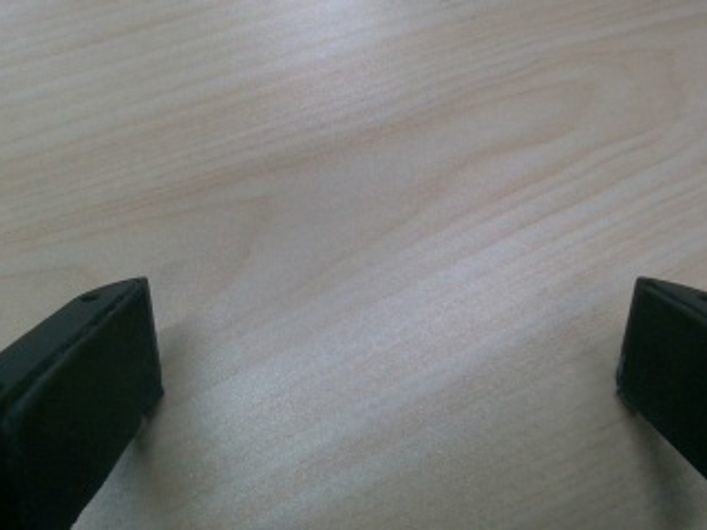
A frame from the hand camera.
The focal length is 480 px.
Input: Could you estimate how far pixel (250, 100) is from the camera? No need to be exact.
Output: 6 in
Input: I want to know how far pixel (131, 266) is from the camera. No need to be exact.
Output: 5 in
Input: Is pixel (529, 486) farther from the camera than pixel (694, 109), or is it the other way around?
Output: pixel (694, 109)
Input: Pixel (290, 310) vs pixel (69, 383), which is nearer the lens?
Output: pixel (69, 383)
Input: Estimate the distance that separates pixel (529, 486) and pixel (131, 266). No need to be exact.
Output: 4 in
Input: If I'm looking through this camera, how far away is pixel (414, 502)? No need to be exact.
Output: 4 in
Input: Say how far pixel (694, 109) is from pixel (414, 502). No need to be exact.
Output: 6 in
